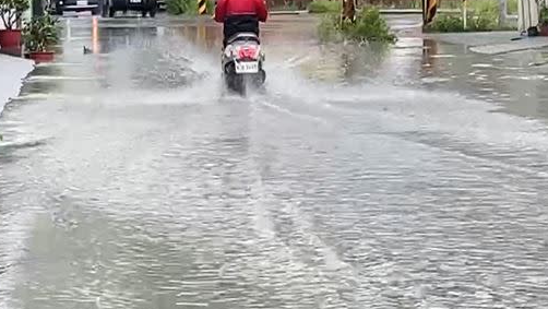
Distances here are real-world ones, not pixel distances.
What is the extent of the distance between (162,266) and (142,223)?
59.9 inches

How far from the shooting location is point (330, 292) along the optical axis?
26.8 feet

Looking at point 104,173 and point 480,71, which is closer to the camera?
point 104,173

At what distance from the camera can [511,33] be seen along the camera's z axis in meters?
36.6

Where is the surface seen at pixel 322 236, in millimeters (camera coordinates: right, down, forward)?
(320, 538, 9827)

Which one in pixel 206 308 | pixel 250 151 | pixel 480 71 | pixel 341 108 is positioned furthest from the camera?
pixel 480 71

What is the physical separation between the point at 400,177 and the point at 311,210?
1.74 m

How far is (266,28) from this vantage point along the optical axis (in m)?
42.4

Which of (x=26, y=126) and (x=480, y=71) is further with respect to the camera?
(x=480, y=71)

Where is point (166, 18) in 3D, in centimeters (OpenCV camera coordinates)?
(-378, -479, 5230)

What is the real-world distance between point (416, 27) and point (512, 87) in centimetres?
2140

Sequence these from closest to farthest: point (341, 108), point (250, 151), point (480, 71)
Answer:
point (250, 151) < point (341, 108) < point (480, 71)

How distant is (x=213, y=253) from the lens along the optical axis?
30.5 ft

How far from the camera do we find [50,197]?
11640mm

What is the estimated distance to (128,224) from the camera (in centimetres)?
1040

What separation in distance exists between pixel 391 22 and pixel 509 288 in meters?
39.0

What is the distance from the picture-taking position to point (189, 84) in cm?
2223

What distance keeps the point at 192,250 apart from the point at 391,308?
2012 mm

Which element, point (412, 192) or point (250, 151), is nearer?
point (412, 192)

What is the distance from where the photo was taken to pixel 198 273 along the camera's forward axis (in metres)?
8.73

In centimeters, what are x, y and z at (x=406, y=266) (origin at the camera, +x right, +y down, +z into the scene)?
(78, 66, 879)

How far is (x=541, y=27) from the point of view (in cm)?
3286

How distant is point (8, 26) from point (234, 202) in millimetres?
18262
